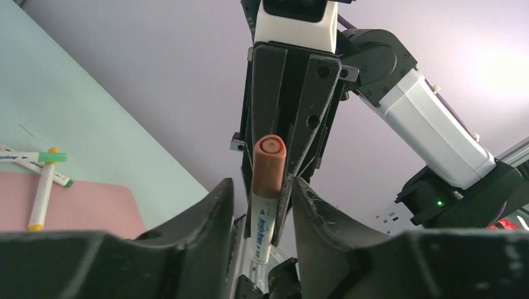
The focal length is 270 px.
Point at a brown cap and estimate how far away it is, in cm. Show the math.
Location: (271, 149)
Endpoints: (253, 165), (284, 167)
Size in the image = sqrt((284 - 253)^2 + (167 - 165)^2) = 31 px
Real size ≈ 1.2 cm
Distance = focal length * real size / size in the image = 270 * 1.2 / 31 = 10.5 cm
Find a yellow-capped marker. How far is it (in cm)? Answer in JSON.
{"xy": [37, 218], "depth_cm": 29.9}
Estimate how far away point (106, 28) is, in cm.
60.2
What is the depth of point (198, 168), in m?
0.710
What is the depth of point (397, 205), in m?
0.410
